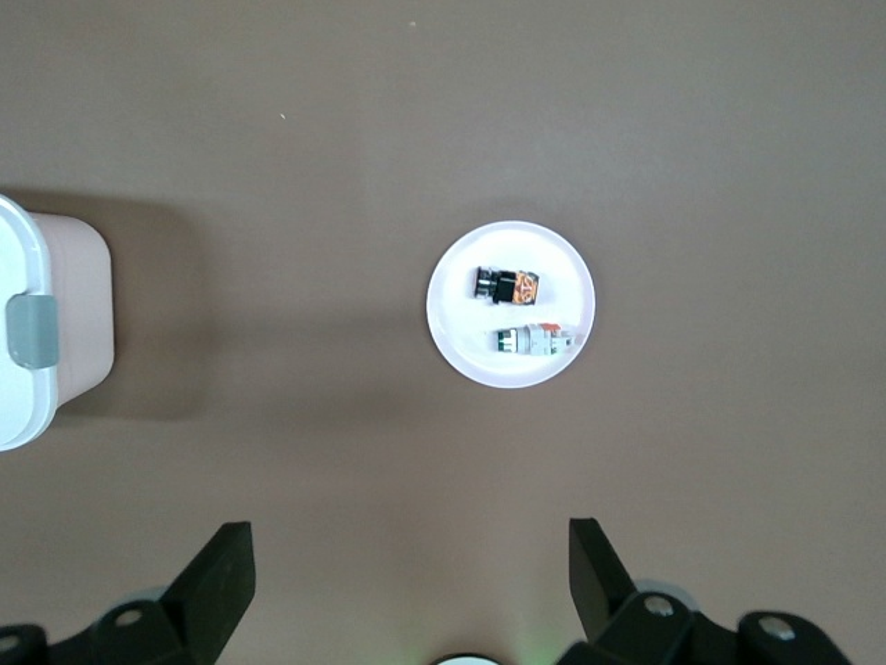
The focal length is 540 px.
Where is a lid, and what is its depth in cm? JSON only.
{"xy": [29, 315], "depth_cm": 45.6}
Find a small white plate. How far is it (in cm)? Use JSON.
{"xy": [463, 322], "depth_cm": 60.9}
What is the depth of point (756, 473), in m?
0.64
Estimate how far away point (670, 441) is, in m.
0.64
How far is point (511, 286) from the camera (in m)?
0.59
